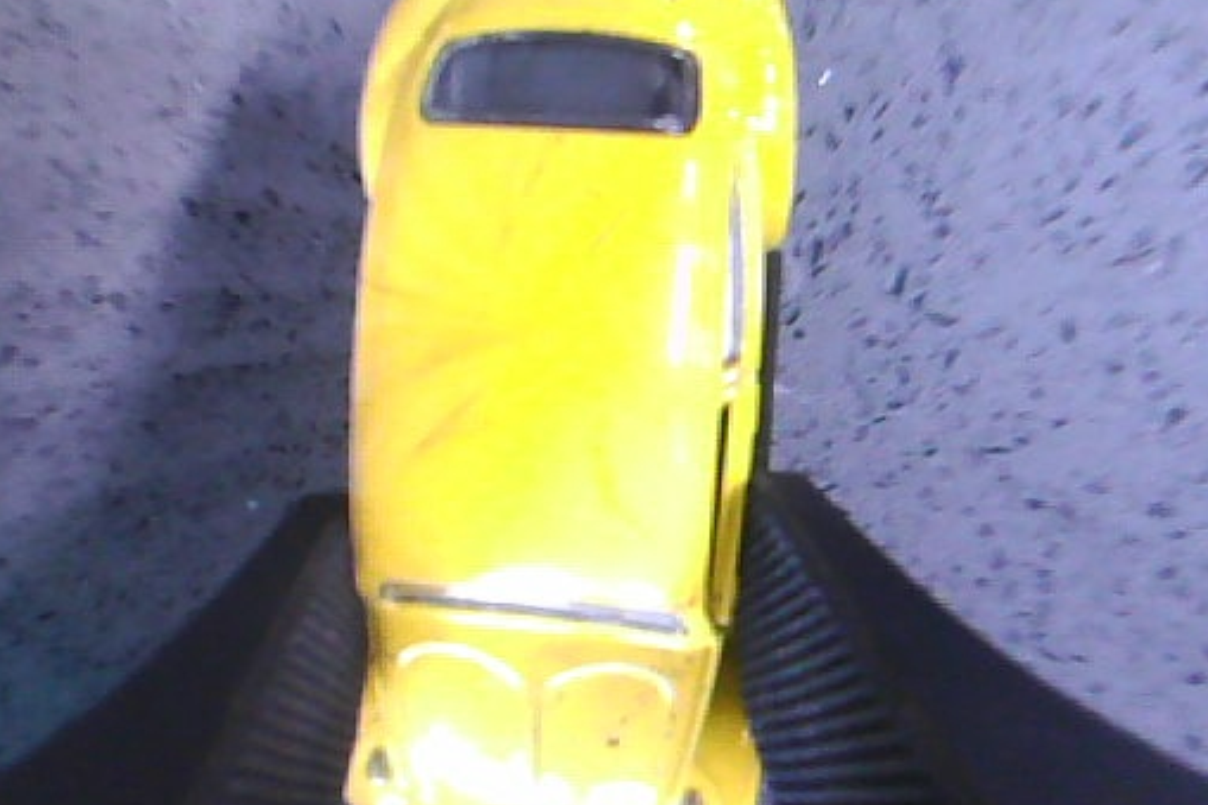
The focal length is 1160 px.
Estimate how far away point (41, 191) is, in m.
0.189
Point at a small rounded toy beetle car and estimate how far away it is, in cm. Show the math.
Pixel: (577, 110)
Endpoints: (353, 370), (761, 383)
Apparent size = sqrt((761 - 353)^2 + (383 - 370)^2) = 408 px
Actual size ≈ 3.7 cm
Depth = focal length * actual size / apparent size = 1160 * 3.7 / 408 = 10.5 cm
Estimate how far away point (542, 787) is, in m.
0.105
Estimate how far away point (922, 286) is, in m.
0.175
